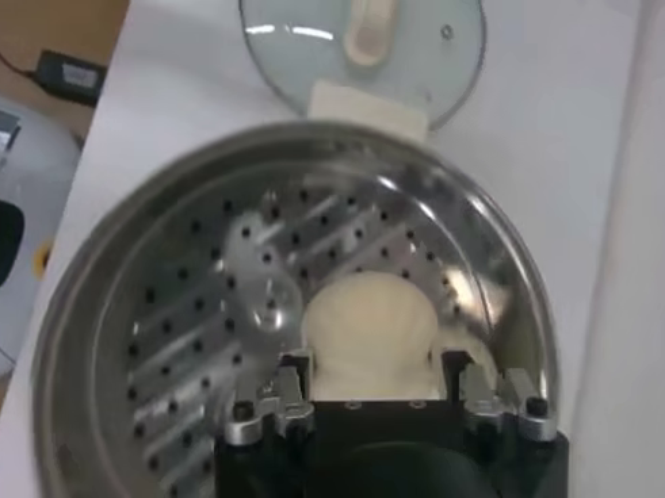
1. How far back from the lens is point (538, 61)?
~54.9 centimeters
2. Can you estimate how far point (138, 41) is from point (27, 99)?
~84.4 centimeters
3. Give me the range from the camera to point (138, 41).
~46.7 centimeters
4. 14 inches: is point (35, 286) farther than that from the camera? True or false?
True
